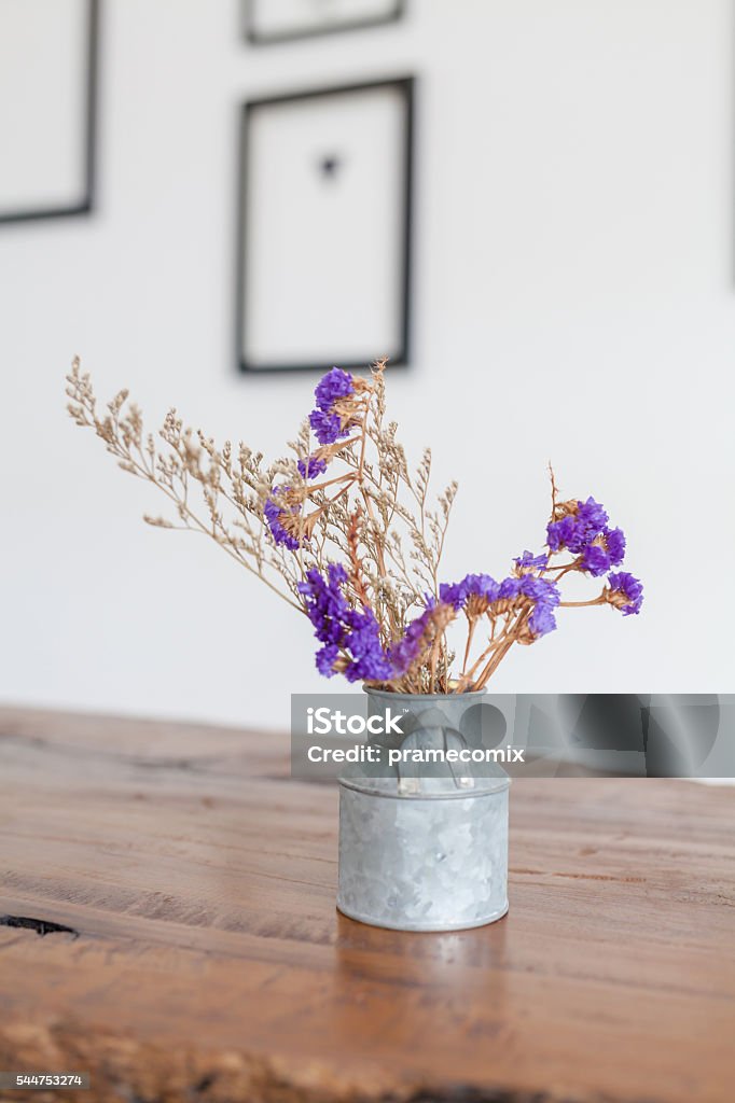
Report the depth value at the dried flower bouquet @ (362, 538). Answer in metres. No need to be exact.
0.69 metres
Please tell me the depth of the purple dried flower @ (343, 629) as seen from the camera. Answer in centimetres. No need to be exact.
65 centimetres
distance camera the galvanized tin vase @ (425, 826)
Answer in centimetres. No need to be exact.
66 centimetres
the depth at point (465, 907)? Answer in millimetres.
669 millimetres
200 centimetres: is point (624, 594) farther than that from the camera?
no
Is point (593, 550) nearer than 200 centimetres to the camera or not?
yes
